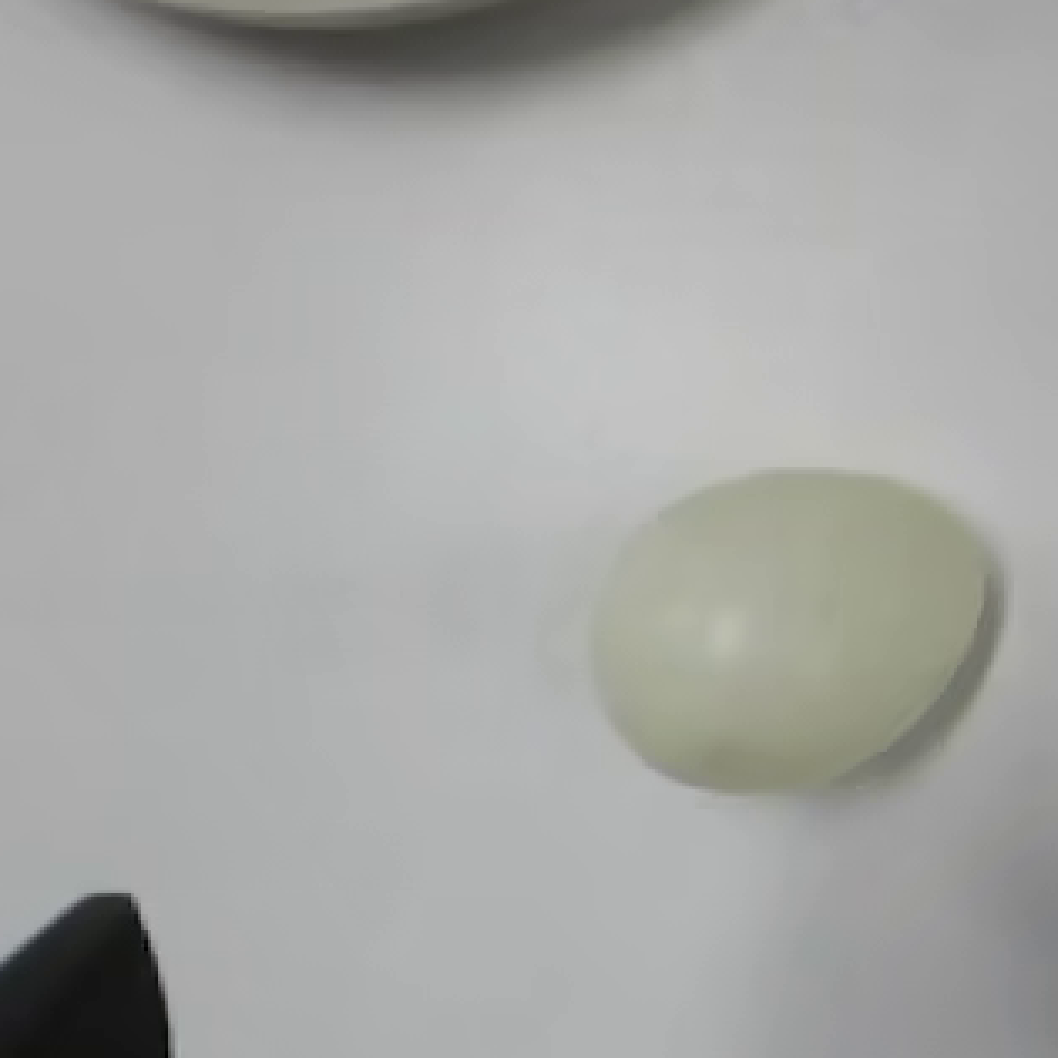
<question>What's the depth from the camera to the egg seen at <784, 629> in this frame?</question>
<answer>Roughly 23cm from the viewpoint.</answer>
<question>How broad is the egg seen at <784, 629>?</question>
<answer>I'd estimate 6cm.</answer>
